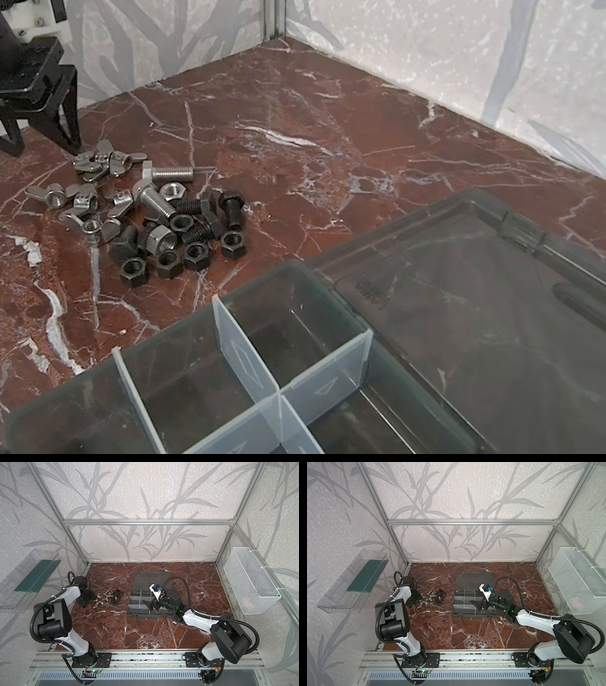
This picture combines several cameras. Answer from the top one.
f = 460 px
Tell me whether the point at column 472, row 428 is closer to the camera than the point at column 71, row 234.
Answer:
Yes.
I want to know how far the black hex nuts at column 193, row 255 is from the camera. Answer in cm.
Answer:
Roughly 37.6 cm.
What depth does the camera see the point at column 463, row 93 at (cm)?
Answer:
Around 58.5 cm.
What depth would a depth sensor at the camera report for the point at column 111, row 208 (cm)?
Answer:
The point at column 111, row 208 sits about 41.9 cm away.
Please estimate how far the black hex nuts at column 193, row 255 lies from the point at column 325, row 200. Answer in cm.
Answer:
Roughly 13.7 cm in a straight line.
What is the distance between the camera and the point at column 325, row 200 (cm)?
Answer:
It's 44.1 cm away.
